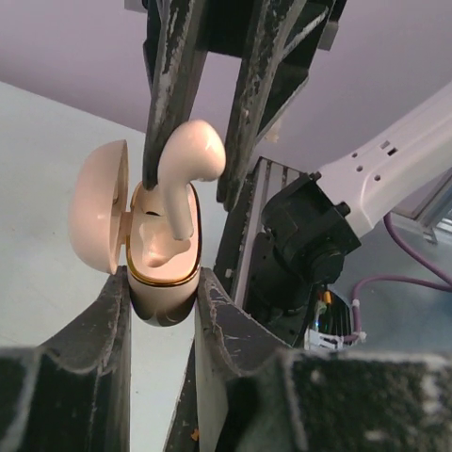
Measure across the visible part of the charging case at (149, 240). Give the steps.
True size ≈ 4.3 cm
Edge pixels: (74, 190), (199, 273)
Apparent size = sqrt((199 - 74)^2 + (273 - 190)^2) = 150 px
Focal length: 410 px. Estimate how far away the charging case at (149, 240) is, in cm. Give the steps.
Depth = focal length * true size / apparent size = 410 * 4.3 / 150 = 11.8 cm
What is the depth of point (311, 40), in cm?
13.5
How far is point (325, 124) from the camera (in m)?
0.654
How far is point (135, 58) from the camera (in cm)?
65.9
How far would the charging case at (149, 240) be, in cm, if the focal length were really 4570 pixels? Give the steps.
Depth = focal length * true size / apparent size = 4570 * 4.3 / 150 = 131.0 cm
